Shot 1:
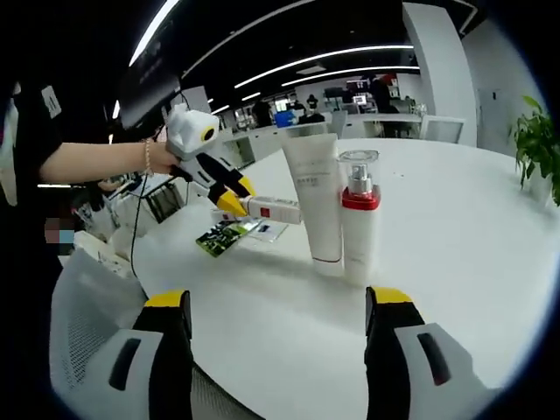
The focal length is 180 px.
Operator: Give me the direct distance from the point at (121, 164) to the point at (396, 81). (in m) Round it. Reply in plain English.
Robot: From the point at (121, 164) to the point at (396, 81) it is 6.3 meters.
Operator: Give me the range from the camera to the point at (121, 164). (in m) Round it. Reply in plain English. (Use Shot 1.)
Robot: Seen from the camera, the point at (121, 164) lies at a depth of 0.2 meters.
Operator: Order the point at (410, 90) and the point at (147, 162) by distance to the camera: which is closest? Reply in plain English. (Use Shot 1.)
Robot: When the point at (410, 90) and the point at (147, 162) are compared by distance to the camera, the closer is the point at (147, 162).
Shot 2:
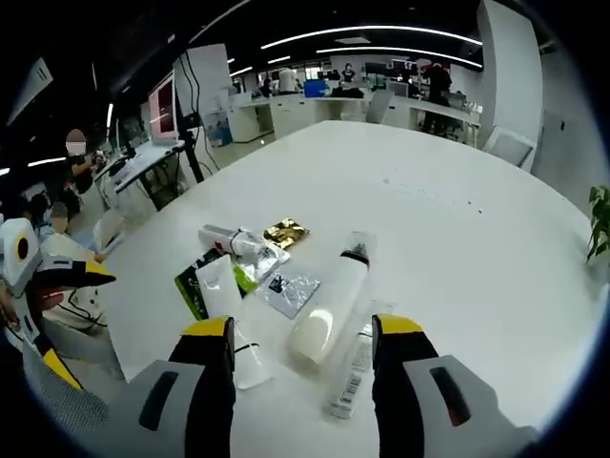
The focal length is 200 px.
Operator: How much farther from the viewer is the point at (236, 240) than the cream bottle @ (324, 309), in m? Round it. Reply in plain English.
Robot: Seen from the camera, the point at (236, 240) lies further off than the cream bottle @ (324, 309) by about 0.1 meters.
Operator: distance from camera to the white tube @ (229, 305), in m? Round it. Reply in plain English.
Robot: In camera coordinates, the white tube @ (229, 305) has a depth of 0.2 meters.
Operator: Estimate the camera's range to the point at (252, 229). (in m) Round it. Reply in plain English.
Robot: The range from the camera to the point at (252, 229) is 0.4 meters.
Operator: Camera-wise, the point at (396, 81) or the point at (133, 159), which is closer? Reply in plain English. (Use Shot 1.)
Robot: Of the point at (396, 81) and the point at (133, 159), the camera is closer to the point at (133, 159).
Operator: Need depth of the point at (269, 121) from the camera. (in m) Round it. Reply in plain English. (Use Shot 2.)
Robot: Relative to the camera, the point at (269, 121) sits at a depth of 3.4 meters.
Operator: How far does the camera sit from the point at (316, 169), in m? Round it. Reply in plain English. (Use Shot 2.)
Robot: The distance between the lens and the point at (316, 169) is 0.5 meters.
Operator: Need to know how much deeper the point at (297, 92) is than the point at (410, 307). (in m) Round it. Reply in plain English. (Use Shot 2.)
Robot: The distance from the camera to the point at (297, 92) exceeds that to the point at (410, 307) by 3.7 meters.
